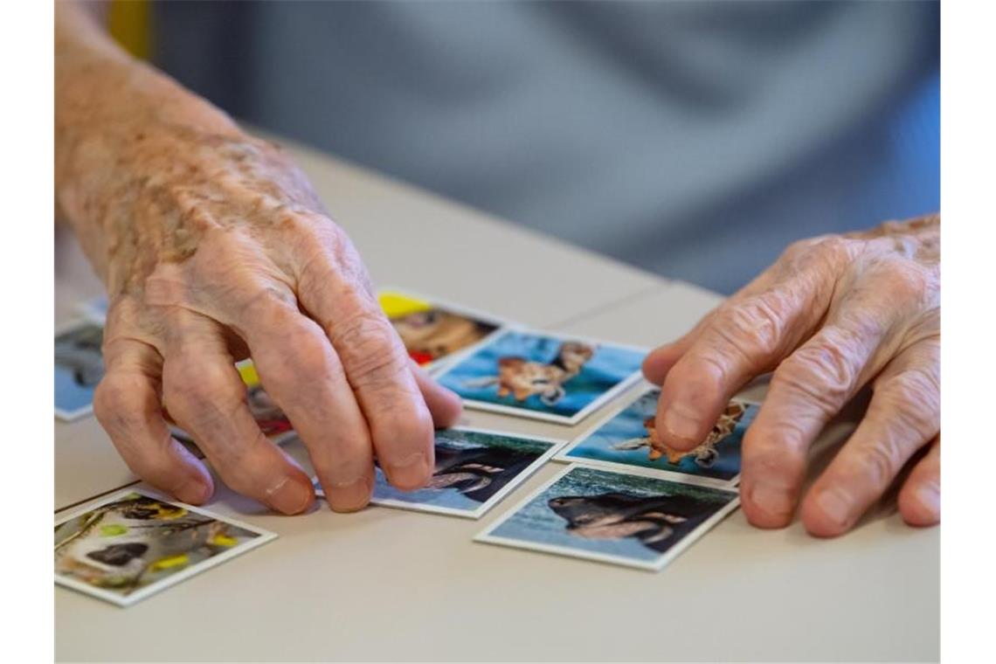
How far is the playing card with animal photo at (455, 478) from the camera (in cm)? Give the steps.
Endpoints: (371, 503), (562, 443)
True size ≈ 6.3 cm
Size in the image = √((562 - 371)² + (503 - 443)²) = 200 px
Focal length ≈ 2970 px
Distance = focal length · true size / size in the image = 2970 · 6.3 / 200 = 93.6 cm
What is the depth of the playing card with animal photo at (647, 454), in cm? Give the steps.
Endpoints: (560, 453), (738, 481)
True size ≈ 5.7 cm
Size in the image = √((738 - 560)² + (481 - 453)²) = 180 px
Distance = focal length · true size / size in the image = 2970 · 5.7 / 180 = 94.0 cm
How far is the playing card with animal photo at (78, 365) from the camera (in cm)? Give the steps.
Endpoints: (78, 323), (78, 418)
True size ≈ 3.3 cm
Size in the image = 418 - 323 = 95 px
Distance = focal length · true size / size in the image = 2970 · 3.3 / 95 = 103.2 cm
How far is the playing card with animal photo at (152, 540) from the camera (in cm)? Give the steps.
Endpoints: (55, 581), (275, 536)
True size ≈ 6.8 cm
Size in the image = √((275 - 55)² + (581 - 536)²) = 225 px
Distance = focal length · true size / size in the image = 2970 · 6.8 / 225 = 89.8 cm
